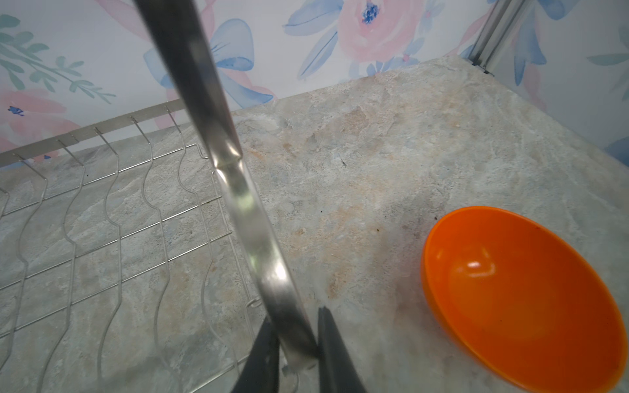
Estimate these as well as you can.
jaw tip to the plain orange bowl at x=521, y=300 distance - 7.3 inches
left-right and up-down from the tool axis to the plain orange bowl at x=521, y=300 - right by 6.6 inches / down by 2.1 inches
